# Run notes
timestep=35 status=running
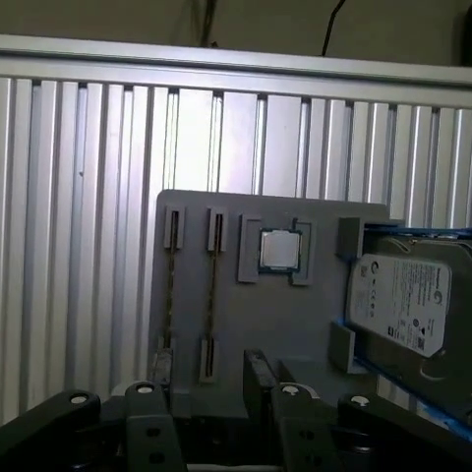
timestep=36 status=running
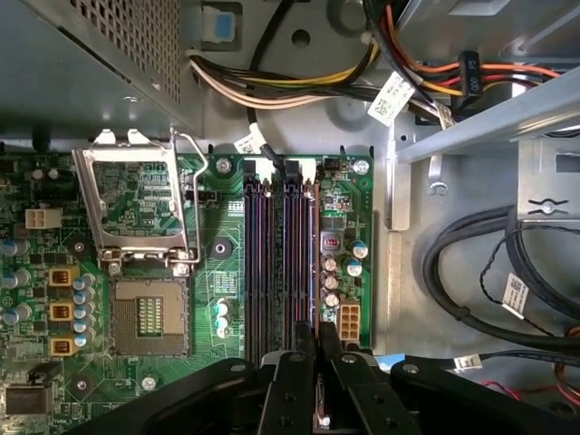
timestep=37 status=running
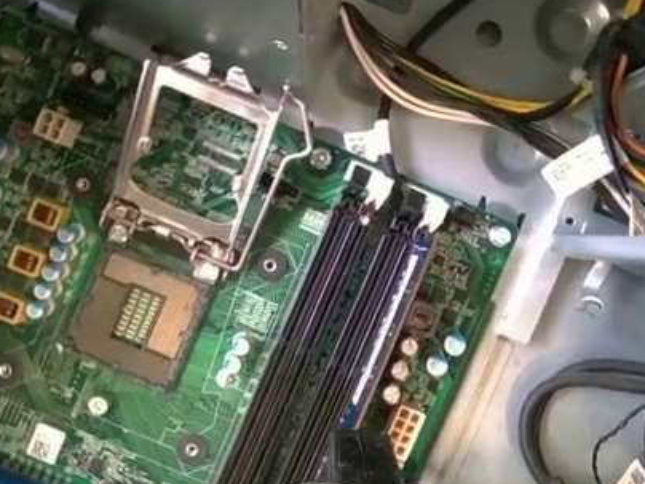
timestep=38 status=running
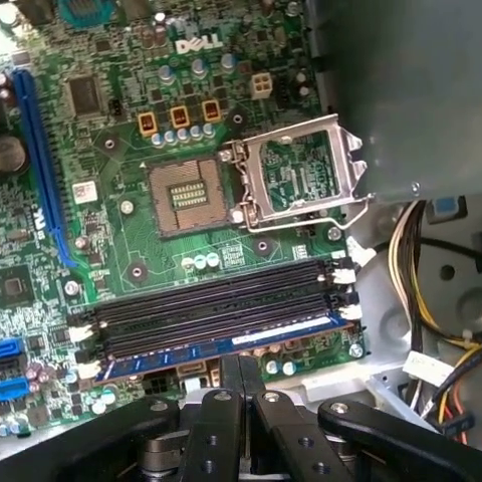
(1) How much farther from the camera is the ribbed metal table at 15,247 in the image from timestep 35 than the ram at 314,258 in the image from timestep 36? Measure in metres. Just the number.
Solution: 0.158
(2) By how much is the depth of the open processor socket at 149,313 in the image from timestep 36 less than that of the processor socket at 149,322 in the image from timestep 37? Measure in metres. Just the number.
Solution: 0.043
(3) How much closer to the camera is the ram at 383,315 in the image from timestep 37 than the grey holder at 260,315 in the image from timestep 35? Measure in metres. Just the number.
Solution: 0.112
